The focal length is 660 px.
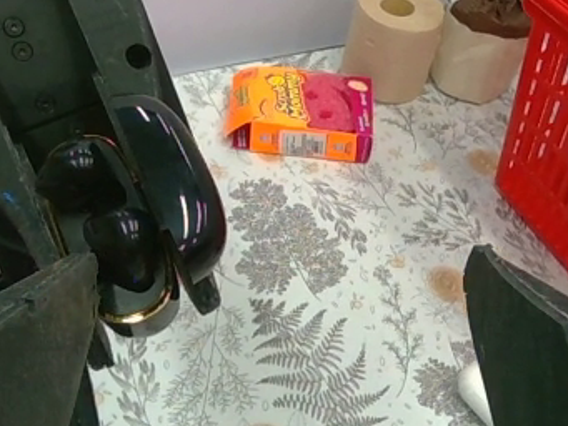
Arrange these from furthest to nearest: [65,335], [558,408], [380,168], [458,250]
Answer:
[380,168] → [458,250] → [65,335] → [558,408]

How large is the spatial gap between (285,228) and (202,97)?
219mm

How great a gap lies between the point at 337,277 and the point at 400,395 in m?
0.13

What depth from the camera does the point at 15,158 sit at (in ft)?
0.59

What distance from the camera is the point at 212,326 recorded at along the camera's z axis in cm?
58.2

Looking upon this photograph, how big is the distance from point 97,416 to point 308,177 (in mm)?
322

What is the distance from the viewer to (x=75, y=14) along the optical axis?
0.20 metres

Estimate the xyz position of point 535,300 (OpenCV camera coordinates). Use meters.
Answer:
(0.042, 0.015, 0.111)

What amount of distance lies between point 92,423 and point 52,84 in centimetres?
37.9

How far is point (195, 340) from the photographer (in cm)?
57.3

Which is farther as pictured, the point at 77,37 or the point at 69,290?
the point at 77,37

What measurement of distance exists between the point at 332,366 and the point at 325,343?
0.02 metres

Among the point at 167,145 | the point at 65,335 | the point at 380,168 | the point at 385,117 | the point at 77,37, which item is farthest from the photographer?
the point at 385,117

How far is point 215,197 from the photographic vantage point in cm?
15.6

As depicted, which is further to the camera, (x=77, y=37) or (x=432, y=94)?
(x=432, y=94)

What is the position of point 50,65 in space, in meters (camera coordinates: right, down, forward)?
(-0.076, -0.048, 0.212)

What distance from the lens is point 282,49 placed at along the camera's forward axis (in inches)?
35.56

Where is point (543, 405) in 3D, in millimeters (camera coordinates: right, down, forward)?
(42, 31, 105)

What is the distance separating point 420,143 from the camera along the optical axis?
75.3 cm

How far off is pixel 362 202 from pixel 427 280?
11.1 centimetres

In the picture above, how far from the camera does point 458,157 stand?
0.74 meters

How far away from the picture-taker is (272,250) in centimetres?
64.1

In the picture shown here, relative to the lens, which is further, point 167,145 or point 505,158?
point 505,158
